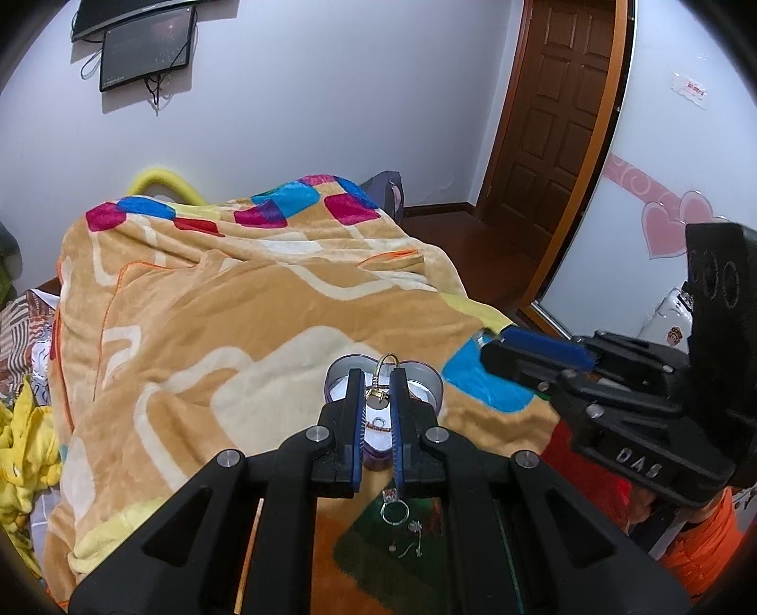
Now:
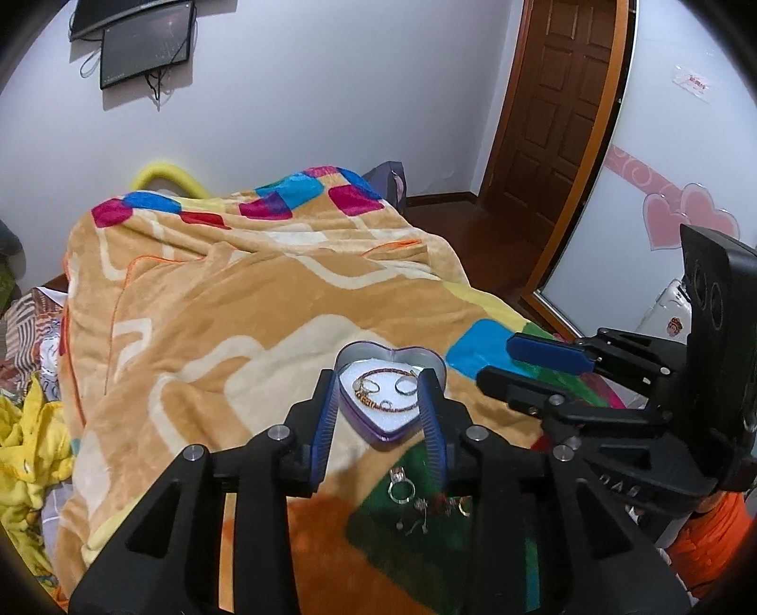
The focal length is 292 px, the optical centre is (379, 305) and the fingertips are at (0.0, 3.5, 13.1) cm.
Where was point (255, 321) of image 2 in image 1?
[245, 331]
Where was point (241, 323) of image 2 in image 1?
[230, 334]
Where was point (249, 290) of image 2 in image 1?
[240, 299]
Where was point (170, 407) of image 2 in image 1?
[155, 418]
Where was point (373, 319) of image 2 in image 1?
[367, 331]
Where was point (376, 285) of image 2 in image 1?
[370, 296]
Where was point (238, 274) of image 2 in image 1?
[229, 282]
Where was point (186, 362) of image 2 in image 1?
[173, 372]
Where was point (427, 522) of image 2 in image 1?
[422, 545]
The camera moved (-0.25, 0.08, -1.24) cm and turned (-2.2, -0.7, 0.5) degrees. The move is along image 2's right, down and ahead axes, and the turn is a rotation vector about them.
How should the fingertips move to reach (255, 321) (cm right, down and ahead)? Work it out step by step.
Match in image 1: (245, 331)
Lens distortion: small
Corrected for the turn = (245, 331) rotated by (2.2, 0.7, -0.5) degrees = (250, 321)
Shift in x = 250 - 255 = -5 px, too small to triangulate
Estimated depth ≈ 29.0 cm
Right of the camera ≈ -13.1 cm
Down from the camera ≈ 1.7 cm
Offset = (right, down, depth) - fingertips = (-13.1, 1.7, 29.0) - (0.0, 3.5, 13.1) = (-13.1, -1.8, 15.9) cm
Is that point where the fingertips would close? no
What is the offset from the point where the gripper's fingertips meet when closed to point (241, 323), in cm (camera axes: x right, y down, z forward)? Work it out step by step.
Match in image 1: (230, 334)
Lens distortion: too large to triangulate
Estimated depth ≈ 28.5 cm
Right of the camera ≈ -14.7 cm
Down from the camera ≈ 2.0 cm
Offset = (right, down, depth) - fingertips = (-14.7, 2.0, 28.5) - (0.0, 3.5, 13.1) = (-14.7, -1.5, 15.4) cm
Is that point where the fingertips would close? no
